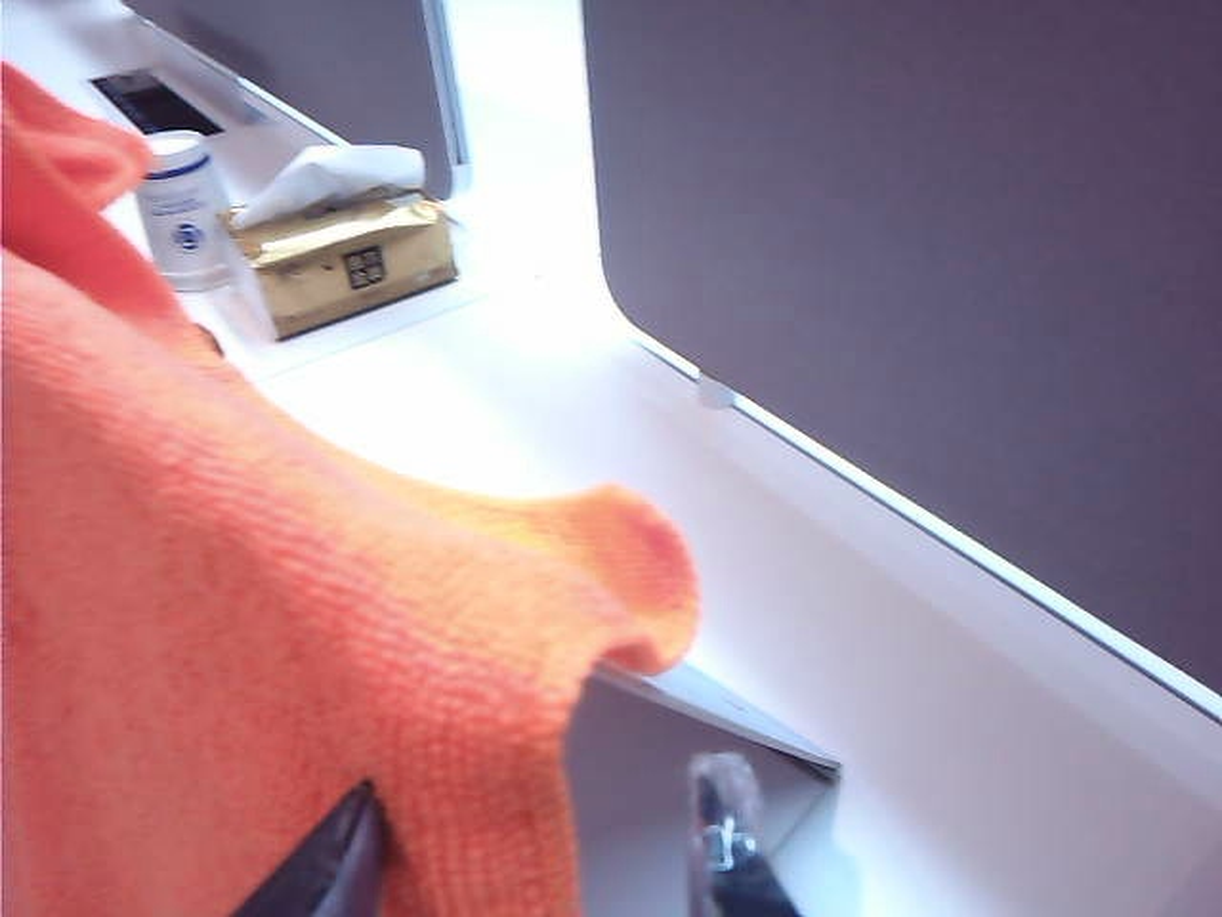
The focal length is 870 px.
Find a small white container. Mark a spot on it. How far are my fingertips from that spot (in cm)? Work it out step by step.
Where the fingertips would meet: pixel (540, 793), depth: about 9.6 cm
Small white container: pixel (184, 211), depth: about 61.3 cm
Forward = object depth - fingertip depth = 61.3 - 9.6 = 51.7 cm
Right of the fingertips: about -29.8 cm
Down from the fingertips: about -20.9 cm
Distance = sqrt(forward^2 + right^2 + down^2) = sqrt(51.7^2 + (-29.8)^2 + (-20.9)^2) = 63.2 cm
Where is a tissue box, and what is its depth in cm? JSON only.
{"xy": [346, 260], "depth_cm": 57.2}
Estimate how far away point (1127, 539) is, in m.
0.31
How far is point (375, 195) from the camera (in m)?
0.60
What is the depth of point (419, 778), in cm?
9.3
